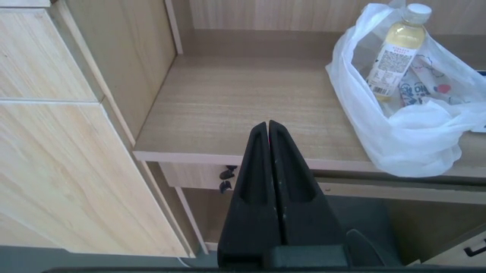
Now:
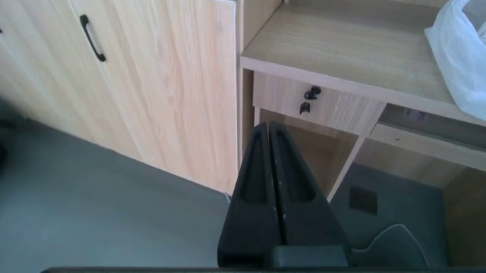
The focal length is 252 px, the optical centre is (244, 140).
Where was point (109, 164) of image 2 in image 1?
[24, 262]
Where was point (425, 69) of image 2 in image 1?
[335, 118]
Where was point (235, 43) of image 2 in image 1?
[121, 139]
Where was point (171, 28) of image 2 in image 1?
[31, 136]
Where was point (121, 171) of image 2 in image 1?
[43, 265]
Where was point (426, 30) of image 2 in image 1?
[327, 68]
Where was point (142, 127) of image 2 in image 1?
[48, 224]
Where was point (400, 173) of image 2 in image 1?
hidden
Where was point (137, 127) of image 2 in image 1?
[41, 224]
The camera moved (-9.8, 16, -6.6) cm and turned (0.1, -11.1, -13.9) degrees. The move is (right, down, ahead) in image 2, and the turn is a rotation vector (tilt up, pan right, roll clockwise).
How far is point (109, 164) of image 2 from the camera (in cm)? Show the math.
Same point in image 1: (24, 262)
Lens distortion: small
Without the rotation = (24, 262) rotated by (-0.1, 11.1, 13.9) degrees = (79, 202)
Shift in y = 202 - 164 = 38 px
Pixels from centre = 202 - 140 = 62 px
Depth = (focal length × move down - pixels from centre × move ahead) / shift = (252 × 16 - 62 × (-6.6)) / 38 = (4032 - (-409.2)) / 38 = 4441.2 / 38 = 116.9 cm
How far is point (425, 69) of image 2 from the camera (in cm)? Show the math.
Same point in image 1: (335, 118)
Lens distortion: small
Without the rotation = (335, 118) rotated by (-0.1, 11.1, 13.9) degrees = (398, 147)
Shift in y = 147 - 69 = 78 px
Pixels from centre = 147 - 140 = 7 px
Depth = (focal length × move down - pixels from centre × move ahead) / shift = (252 × 16 - 7 × (-6.6)) / 78 = (4032 - (-46.2)) / 78 = 4078.2 / 78 = 52.3 cm
